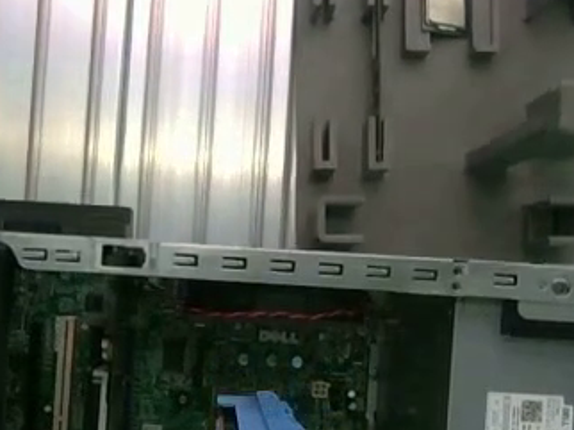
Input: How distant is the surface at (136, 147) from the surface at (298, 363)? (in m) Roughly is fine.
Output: 0.19 m
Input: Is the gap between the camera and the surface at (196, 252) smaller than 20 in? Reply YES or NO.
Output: YES
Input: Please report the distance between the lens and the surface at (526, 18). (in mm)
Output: 528 mm
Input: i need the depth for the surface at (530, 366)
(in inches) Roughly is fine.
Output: 14 in
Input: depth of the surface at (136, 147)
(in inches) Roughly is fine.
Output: 20 in
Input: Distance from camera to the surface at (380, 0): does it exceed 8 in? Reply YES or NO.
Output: YES
